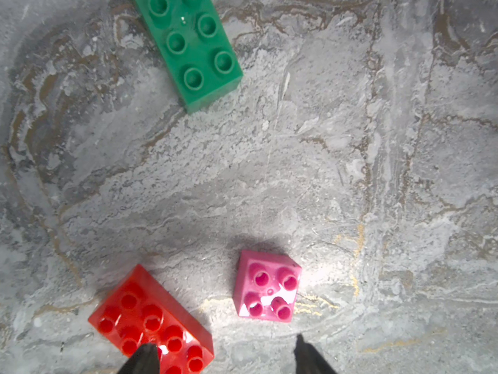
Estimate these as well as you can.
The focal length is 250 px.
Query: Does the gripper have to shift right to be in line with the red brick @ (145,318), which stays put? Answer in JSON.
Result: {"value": false}
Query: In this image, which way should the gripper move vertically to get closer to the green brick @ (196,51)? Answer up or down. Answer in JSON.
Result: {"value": "up"}
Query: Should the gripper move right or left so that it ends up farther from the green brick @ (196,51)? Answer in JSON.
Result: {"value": "right"}
